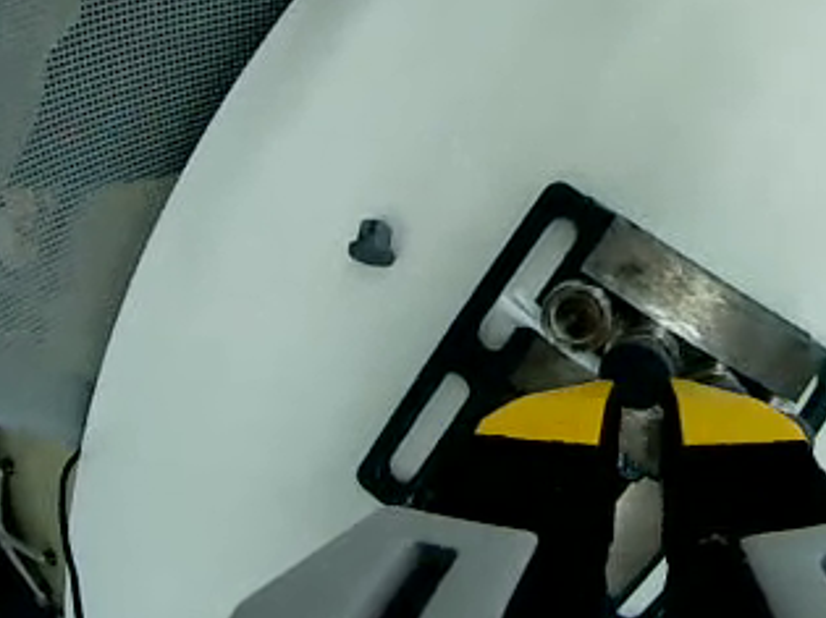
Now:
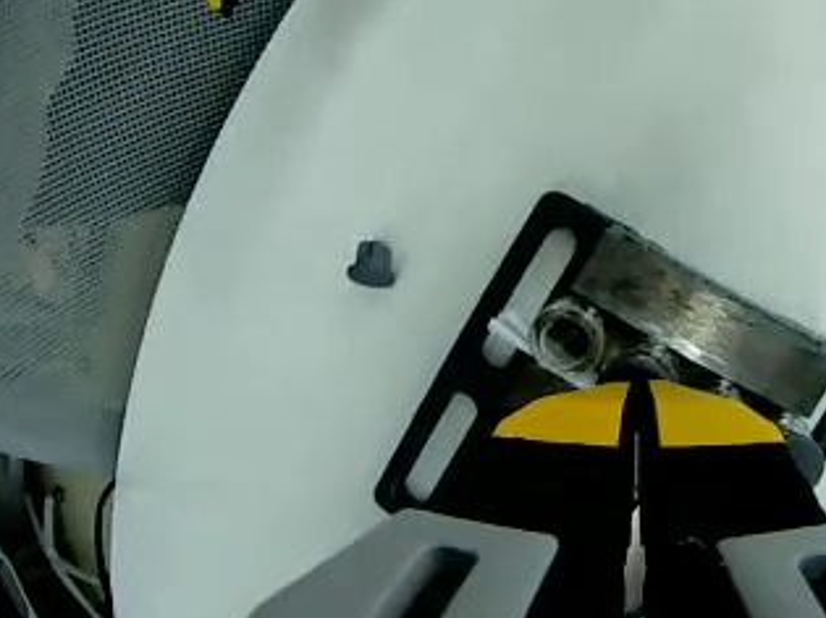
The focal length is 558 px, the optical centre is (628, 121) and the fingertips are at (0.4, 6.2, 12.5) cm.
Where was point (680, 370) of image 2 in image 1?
[681, 353]
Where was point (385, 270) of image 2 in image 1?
[386, 249]
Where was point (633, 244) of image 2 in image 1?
[638, 233]
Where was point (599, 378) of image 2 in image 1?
[601, 360]
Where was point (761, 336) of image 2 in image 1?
[755, 325]
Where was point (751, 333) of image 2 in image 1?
[746, 322]
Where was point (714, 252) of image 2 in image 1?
[709, 246]
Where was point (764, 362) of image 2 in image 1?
[758, 349]
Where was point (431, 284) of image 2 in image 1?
[430, 265]
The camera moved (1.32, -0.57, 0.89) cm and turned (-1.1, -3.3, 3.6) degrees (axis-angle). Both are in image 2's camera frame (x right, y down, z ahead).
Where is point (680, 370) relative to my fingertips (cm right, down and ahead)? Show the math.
Match in image 1: (681, 353)
Lens distortion: large, but it has little effect on this depth
Corrected for the turn = (681, 353) rotated by (1.1, 3.3, -3.6) degrees = (727, 338)
Shift in x = 727 − 680 = 47 px
Pixels from centre = 727 − 628 = 99 px
Depth = (focal length × move right − pixels from centre × move ahead) / shift = (558 × 1.32 − 99 × 0.89) / 47 = (736.56 − 88.11) / 47 = 648.45 / 47 = 13.8 cm
Right of the camera ≈ 1.4 cm
Down from the camera ≈ 6.7 cm
From the fingertips = (right, down, depth) − fingertips = (1.4, 6.7, 13.8) − (0.4, 6.2, 12.5) = (1.0, 0.5, 1.3) cm
Between the fingers? maybe
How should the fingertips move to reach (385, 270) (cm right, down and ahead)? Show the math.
Match in image 1: (386, 249)
Lens distortion: large, but it has little effect on this depth
Corrected for the turn = (386, 249) rotated by (1.1, 3.3, -3.6) degrees = (432, 249)
Shift in x = 432 − 385 = 47 px
Pixels from centre = 432 − 628 = -196 px
Depth = (focal length × move right − pixels from centre × move ahead) / shift = (558 × 1.32 − (-196) × 0.89) / 47 = (736.56 − (-174.44)) / 47 = 911 / 47 = 19.4 cm
Right of the camera ≈ -9.3 cm
Down from the camera ≈ 5.7 cm
From the fingertips = (right, down, depth) − fingertips = (-9.3, 5.7, 19.4) − (0.4, 6.2, 12.5) = (-9.7, -0.5, 6.9) cm
Between the fingers? no
